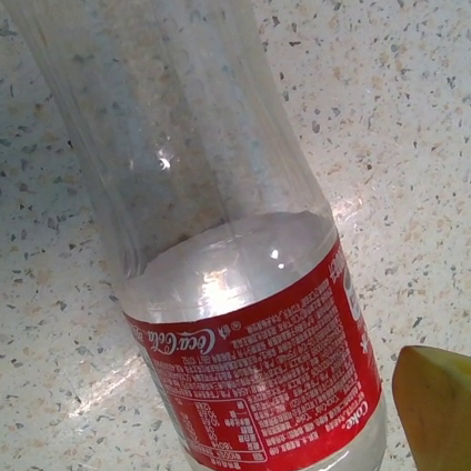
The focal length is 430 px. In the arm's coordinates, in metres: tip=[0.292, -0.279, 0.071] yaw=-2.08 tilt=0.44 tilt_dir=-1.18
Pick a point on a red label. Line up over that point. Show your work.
Red label: pixel (269, 384)
Spot straight below the gripper: (187, 360)
Error right in the picture ≈ 0.017 m
Error up in the picture ≈ -0.006 m
Picture right, in the arm's axes = (cos(yaw), sin(yaw)) = (cos(-2.08), sin(-2.08)) = (-0.487, -0.873)
Picture up, in the arm's axes = (-sin(yaw), cos(yaw)) = (0.873, -0.487)
Move = error right × picture right + error up × picture up = 0.017 × (-0.487, -0.873) + (-0.006) × (0.873, -0.487) = (-0.014, -0.012) m
New position = tip + move = (0.292, -0.279) + (-0.014, -0.012) = (0.278, -0.291) m
Distance to move = √((-0.014)² + (-0.012)²) = 0.018 m
Lined up before moving (within 0.02 m)? 0.018 < 0.02, so yes
